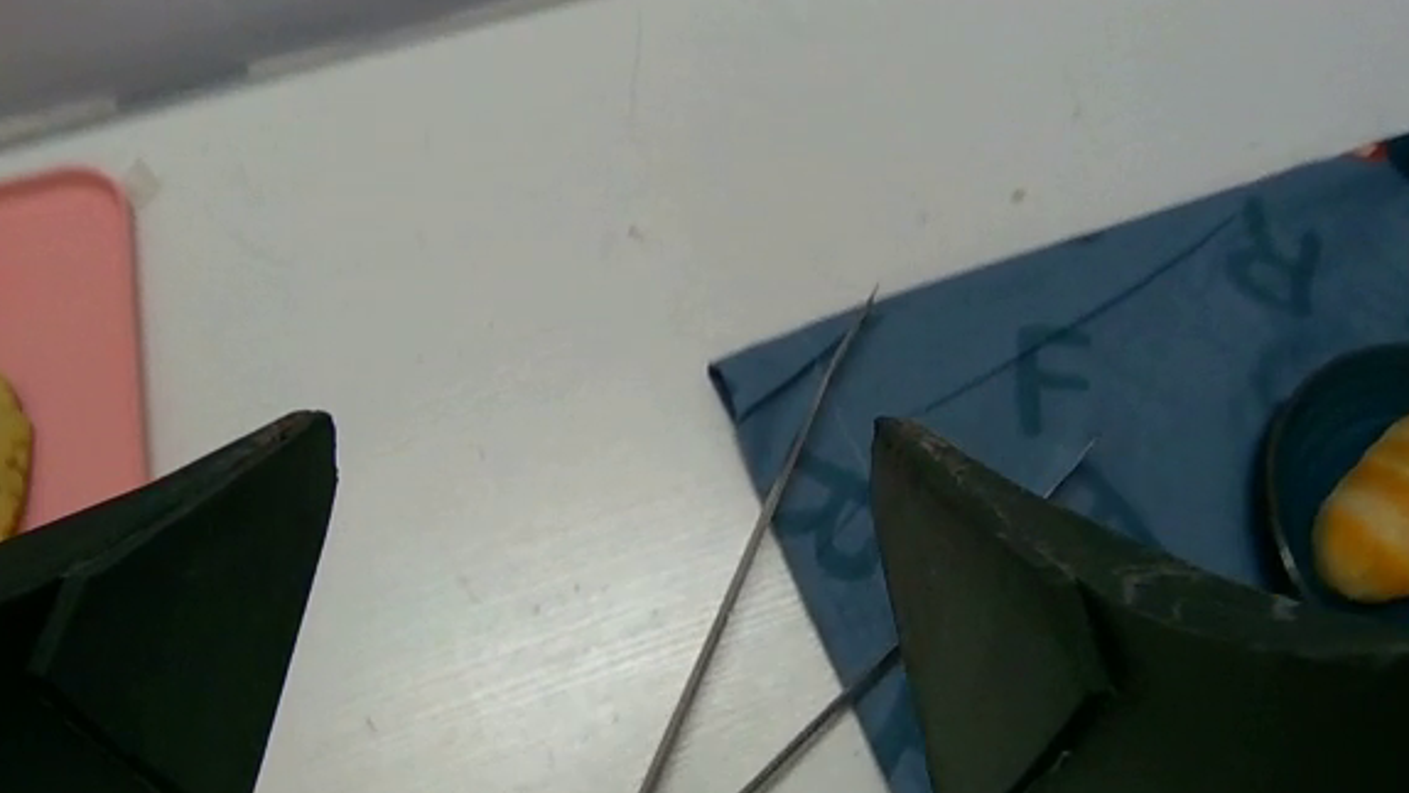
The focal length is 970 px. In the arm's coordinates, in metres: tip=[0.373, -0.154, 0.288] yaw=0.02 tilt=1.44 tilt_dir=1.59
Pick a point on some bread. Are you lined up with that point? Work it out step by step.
Bread: at (1378, 514)
Going straight down, the gripper lands at: (594, 732)
Gap right in the picture ≈ 0.319 m
Gap up in the picture ≈ 0.079 m
Picture right, in the arm's axes = (cos(yaw), sin(yaw)) = (cos(0.02), sin(0.02)) = (1.000, 0.020)
Picture up, in the arm's axes = (-sin(yaw), cos(yaw)) = (-0.020, 1.000)
Move = gap right × picture right + gap up × picture up = 0.319 × (1.000, 0.020) + 0.079 × (-0.020, 1.000) = (0.317, 0.085) m
New position = tip + move = (0.373, -0.154) + (0.317, 0.085) = (0.690, -0.069) m
Distance to move = √(0.317² + 0.085²) = 0.328 m
Lined up (within 0.02 m)? 0.328 ≥ 0.02, so no
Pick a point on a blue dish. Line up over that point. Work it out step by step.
Blue dish: at (1346, 406)
Going straight down, the gripper lands at: (594, 732)
Gap right in the picture ≈ 0.335 m
Gap up in the picture ≈ 0.134 m
Picture right, in the arm's axes = (cos(yaw), sin(yaw)) = (cos(0.02), sin(0.02)) = (1.000, 0.020)
Picture up, in the arm's axes = (-sin(yaw), cos(yaw)) = (-0.020, 1.000)
Move = gap right × picture right + gap up × picture up = 0.335 × (1.000, 0.020) + 0.134 × (-0.020, 1.000) = (0.332, 0.141) m
New position = tip + move = (0.373, -0.154) + (0.332, 0.141) = (0.705, -0.013) m
Distance to move = √(0.332² + 0.141²) = 0.361 m
Lined up before moving (within 0.02 m)? 0.361 ≥ 0.02, so no
